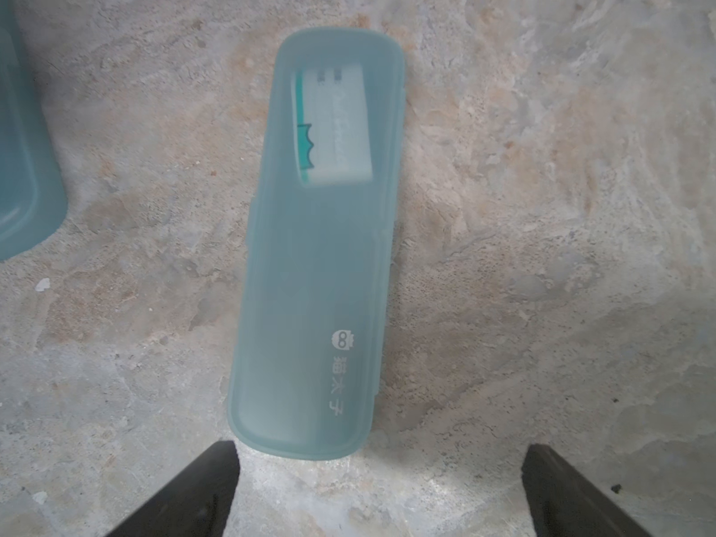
real length of the translucent round-ended teal case at (321, 213):
231 millimetres
the translucent round-ended teal case at (321, 213) width estimate:
84 millimetres
the translucent round-ended teal case at (321, 213) range from camera:
166 millimetres
